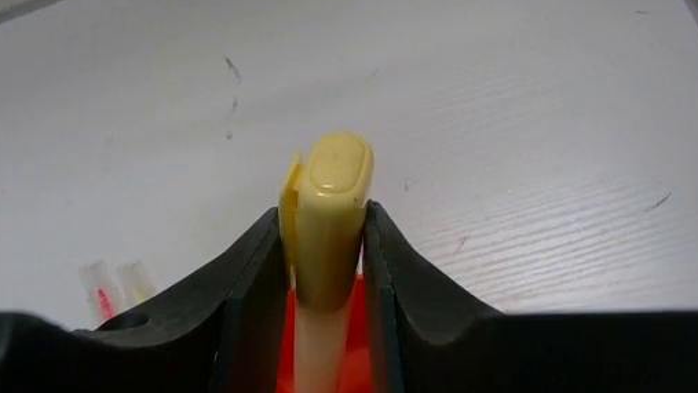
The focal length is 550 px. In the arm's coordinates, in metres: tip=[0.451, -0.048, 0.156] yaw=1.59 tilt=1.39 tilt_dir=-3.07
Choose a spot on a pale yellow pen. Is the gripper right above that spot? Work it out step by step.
Pale yellow pen: at (331, 188)
Spot straight below the gripper: (326, 216)
Error right in the picture ≈ 0.014 m
Error up in the picture ≈ -0.009 m, ignoring height (the point only appears above the landing spot because of the viewpoint)
Picture right, in the arm's axes = (cos(yaw), sin(yaw)) = (cos(1.59), sin(1.59)) = (-0.019, 1.000)
Picture up, in the arm's axes = (-sin(yaw), cos(yaw)) = (-1.000, -0.019)
Move = error right · picture right + error up · picture up = 0.014 · (-0.019, 1.000) + (-0.009) · (-1.000, -0.019) = (0.009, 0.014) m
Goal = tip + move = (0.451, -0.048) + (0.009, 0.014) = (0.460, -0.034) m
Length of the move = √(0.009² + 0.014²) = 0.017 m
Lined up (within 0.02 m)? 0.017 < 0.02, so yes
